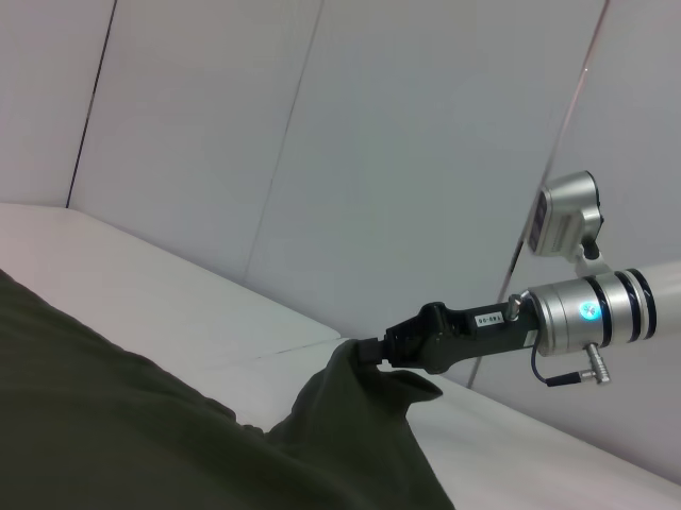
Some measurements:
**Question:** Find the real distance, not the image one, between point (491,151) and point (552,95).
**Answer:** 100 mm

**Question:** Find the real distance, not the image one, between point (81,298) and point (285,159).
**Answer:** 389 mm

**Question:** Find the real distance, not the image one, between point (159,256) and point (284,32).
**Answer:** 403 mm

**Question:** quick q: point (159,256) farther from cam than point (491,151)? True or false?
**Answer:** true

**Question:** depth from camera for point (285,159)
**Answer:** 998 mm

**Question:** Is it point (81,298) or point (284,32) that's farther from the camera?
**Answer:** point (284,32)

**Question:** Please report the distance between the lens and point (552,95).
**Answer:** 819 mm

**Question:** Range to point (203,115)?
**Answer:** 1059 mm

